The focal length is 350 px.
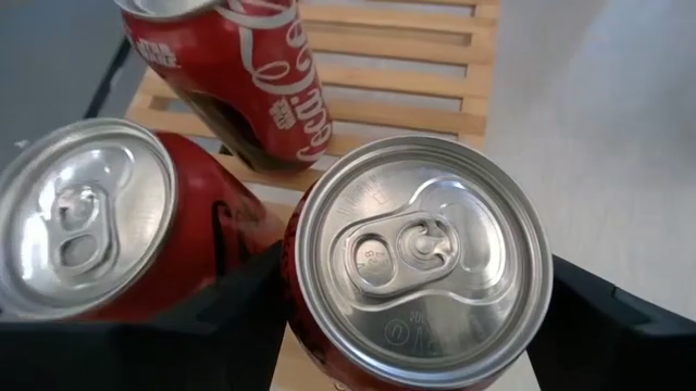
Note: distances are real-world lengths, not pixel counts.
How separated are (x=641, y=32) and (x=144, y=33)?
0.547 m

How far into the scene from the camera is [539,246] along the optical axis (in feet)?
0.258

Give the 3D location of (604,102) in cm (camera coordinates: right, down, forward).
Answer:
(29.1, -11.2, 40.0)

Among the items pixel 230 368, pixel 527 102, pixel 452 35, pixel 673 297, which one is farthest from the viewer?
pixel 527 102

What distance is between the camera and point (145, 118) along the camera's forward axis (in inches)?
10.25

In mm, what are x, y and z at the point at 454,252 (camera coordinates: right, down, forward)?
(23, 12, 79)

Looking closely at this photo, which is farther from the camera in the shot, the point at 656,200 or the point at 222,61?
the point at 656,200

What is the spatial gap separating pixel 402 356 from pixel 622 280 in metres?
0.366

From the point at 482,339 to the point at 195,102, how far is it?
0.461ft

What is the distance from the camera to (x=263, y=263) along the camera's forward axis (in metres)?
0.089

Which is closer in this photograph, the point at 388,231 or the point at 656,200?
the point at 388,231

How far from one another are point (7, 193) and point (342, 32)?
0.229 meters

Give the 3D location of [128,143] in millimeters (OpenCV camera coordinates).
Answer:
(-66, -17, 104)

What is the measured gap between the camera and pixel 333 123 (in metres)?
0.241

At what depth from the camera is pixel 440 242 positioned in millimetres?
80

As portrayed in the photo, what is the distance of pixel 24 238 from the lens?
9.7 centimetres

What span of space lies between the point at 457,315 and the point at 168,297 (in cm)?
7.9

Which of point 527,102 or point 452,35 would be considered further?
point 527,102

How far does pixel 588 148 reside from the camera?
0.384m

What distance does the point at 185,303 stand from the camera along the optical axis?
0.221ft

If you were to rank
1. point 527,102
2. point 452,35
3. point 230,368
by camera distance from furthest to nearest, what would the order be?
point 527,102 > point 452,35 > point 230,368

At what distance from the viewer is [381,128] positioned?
0.778 feet
